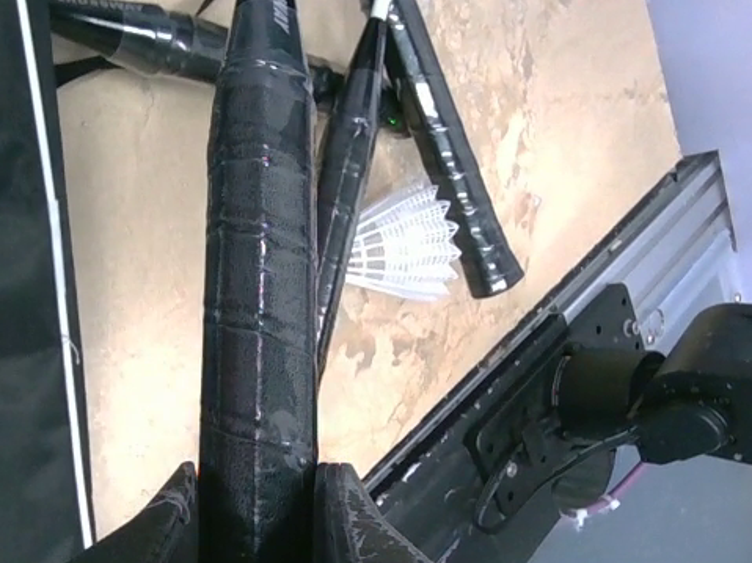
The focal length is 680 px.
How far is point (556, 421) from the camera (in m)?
0.453
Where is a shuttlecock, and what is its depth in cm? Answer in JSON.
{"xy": [405, 251], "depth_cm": 32.8}
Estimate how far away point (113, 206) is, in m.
0.284
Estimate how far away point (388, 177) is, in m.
0.377
